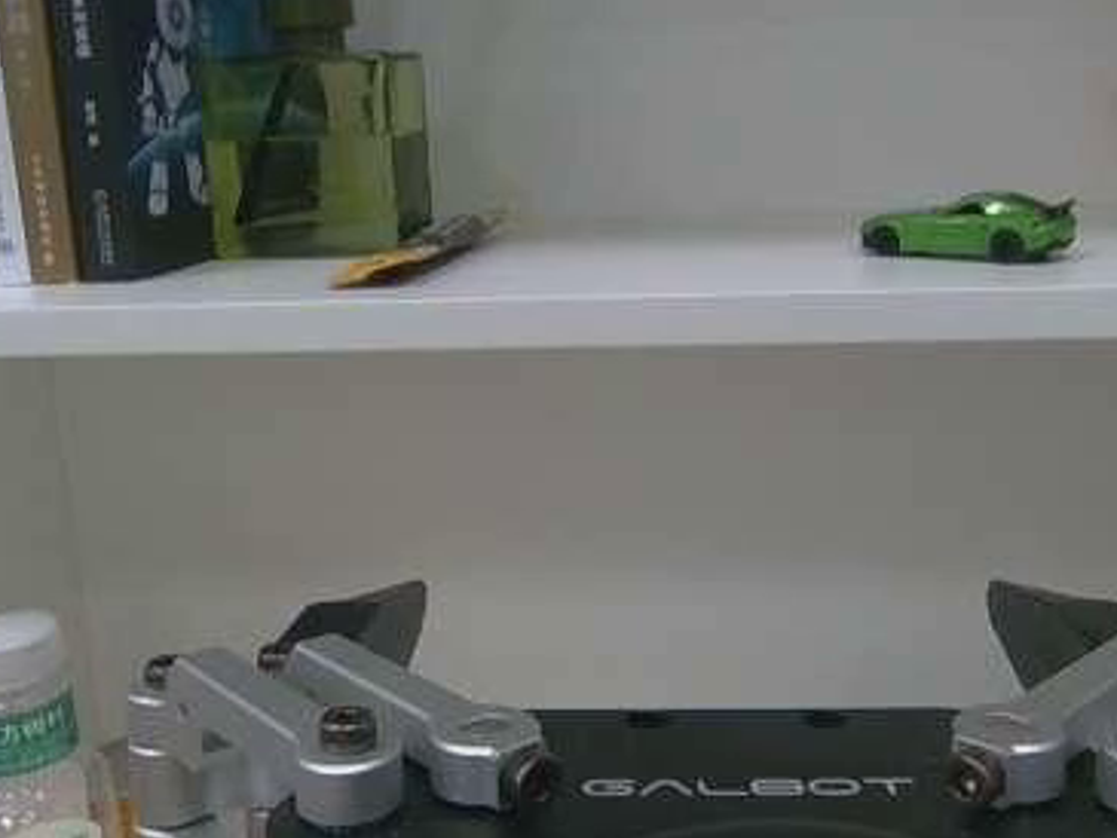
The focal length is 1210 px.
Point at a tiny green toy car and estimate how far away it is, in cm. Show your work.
Position in the image: (971, 227)
Edges: (861, 227), (1078, 227)
Size in pixels = 1078 - 861 = 217 px
Physical size ~ 8.1 cm
Distance from the camera = focal length * physical size / size in pixels = 1210 * 8.1 / 217 = 45.2 cm
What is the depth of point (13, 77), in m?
0.468
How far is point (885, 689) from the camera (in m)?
0.691
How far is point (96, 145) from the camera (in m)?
0.471
